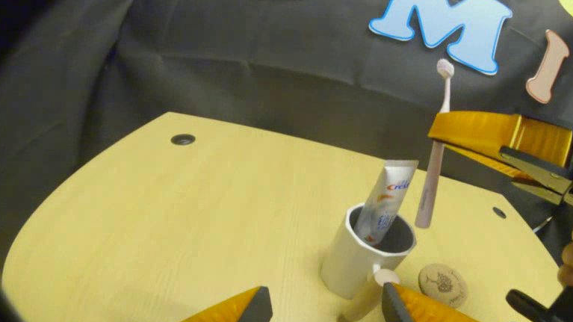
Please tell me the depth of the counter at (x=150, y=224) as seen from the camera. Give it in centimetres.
About 30 centimetres
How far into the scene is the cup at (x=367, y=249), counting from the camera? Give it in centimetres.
About 20 centimetres
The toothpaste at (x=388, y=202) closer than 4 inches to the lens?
No
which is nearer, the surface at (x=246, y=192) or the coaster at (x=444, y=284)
The coaster at (x=444, y=284)
